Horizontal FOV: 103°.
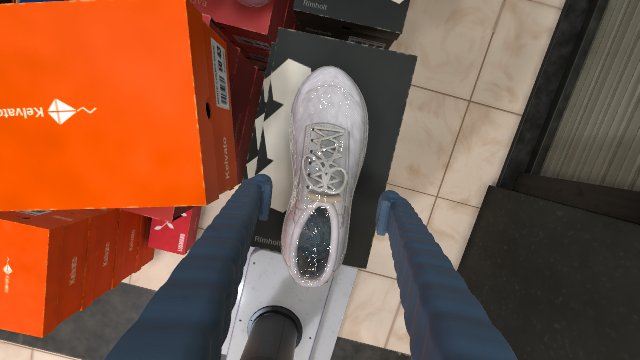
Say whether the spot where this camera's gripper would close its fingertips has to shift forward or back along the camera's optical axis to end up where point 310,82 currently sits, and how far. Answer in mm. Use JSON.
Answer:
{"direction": "forward", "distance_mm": 51}

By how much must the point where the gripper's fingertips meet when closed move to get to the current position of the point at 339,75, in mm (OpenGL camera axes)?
(21, 168, -47)

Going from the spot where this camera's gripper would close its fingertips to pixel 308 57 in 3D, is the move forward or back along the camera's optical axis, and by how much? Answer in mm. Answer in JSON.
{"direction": "forward", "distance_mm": 92}

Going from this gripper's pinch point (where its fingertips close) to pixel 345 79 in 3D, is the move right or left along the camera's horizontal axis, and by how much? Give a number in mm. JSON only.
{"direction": "right", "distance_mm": 29}

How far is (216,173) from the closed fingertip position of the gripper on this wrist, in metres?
0.141

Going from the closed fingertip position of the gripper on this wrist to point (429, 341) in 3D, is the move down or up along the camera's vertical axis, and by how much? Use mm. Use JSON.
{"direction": "down", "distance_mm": 27}

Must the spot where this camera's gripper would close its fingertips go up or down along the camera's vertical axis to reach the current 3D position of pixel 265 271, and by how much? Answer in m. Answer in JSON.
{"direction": "down", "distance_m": 0.289}

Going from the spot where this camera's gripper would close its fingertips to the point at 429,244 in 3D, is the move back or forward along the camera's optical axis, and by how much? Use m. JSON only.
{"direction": "back", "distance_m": 0.144}

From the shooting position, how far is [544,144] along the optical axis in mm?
987

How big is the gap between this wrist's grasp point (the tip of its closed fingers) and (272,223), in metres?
0.165

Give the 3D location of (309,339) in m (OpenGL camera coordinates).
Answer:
(-0.038, -0.572, -0.925)

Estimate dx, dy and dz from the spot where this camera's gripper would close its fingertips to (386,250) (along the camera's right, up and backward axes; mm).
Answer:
(284, -280, -818)

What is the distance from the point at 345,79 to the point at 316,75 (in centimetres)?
4.0

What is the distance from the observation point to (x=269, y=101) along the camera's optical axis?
1.328ft

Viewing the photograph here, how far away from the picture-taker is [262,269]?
0.888 meters

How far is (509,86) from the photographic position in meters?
1.010

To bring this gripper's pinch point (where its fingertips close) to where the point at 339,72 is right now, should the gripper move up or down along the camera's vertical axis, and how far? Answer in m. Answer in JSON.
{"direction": "up", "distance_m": 0.173}

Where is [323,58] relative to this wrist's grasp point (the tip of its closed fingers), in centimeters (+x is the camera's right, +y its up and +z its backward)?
(0.0, 21.2, -9.2)
